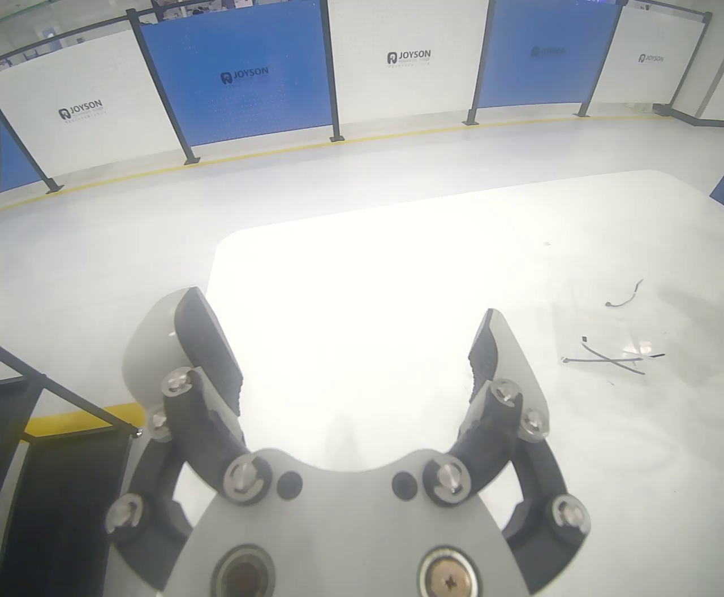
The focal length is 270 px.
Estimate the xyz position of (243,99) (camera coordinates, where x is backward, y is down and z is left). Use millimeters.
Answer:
(-2407, -1831, 1002)

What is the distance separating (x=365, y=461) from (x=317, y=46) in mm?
3026

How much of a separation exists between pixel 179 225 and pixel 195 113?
4.127 feet

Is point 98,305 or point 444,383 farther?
point 98,305

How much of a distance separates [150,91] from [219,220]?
1.50m

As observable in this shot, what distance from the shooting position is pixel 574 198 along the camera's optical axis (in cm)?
49.8

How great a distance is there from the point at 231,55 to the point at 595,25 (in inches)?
134.85

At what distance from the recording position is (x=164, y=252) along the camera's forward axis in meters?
1.80

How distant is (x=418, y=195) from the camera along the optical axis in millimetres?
2008

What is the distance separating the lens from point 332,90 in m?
2.46

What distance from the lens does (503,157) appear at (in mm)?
2312

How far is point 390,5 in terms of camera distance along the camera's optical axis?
205.7 cm

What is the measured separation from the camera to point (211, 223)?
78.51 inches

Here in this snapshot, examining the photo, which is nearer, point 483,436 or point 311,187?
point 483,436

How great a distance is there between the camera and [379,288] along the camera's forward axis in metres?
0.38

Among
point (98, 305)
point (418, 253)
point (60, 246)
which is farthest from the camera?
point (60, 246)

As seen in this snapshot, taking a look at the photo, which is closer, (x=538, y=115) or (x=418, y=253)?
(x=418, y=253)

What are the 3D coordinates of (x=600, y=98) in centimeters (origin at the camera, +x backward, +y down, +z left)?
(-275.9, -226.9, -281.8)

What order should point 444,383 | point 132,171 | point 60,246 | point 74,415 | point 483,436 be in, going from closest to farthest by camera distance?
point 483,436
point 444,383
point 74,415
point 60,246
point 132,171

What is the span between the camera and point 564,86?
265.0 centimetres

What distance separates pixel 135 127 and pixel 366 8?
7.639ft

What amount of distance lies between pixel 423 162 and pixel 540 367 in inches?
97.33

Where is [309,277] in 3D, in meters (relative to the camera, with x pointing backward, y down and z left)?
(-0.407, -0.031, 0.063)
